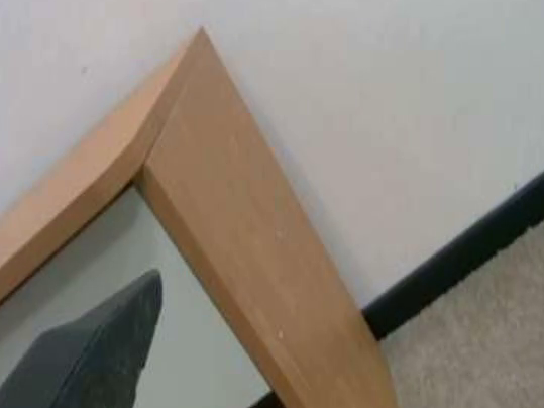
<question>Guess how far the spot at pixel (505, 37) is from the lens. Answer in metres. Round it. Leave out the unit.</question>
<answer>0.67</answer>
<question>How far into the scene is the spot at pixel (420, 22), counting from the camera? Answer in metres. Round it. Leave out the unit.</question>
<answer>0.66</answer>
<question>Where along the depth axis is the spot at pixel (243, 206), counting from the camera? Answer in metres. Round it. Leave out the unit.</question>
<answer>0.46</answer>
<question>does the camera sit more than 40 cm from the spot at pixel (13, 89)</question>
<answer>yes</answer>
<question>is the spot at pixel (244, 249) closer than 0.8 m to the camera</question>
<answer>yes</answer>
